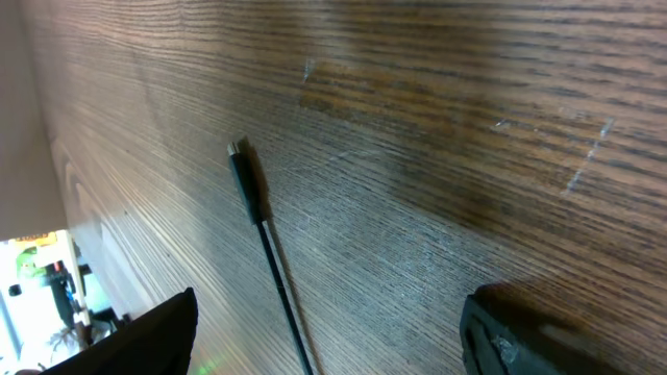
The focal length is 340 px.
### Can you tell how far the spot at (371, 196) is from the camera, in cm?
Its depth is about 11.3 centimetres.

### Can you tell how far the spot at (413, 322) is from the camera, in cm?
Its depth is about 11.1 centimetres.

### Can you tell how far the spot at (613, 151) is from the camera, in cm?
Its depth is about 6.7 centimetres.

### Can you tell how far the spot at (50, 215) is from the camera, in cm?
Its depth is about 71.3 centimetres.

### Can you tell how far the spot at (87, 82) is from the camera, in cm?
Its depth is about 35.2 centimetres.

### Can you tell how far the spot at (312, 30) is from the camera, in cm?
Its depth is about 11.6 centimetres.

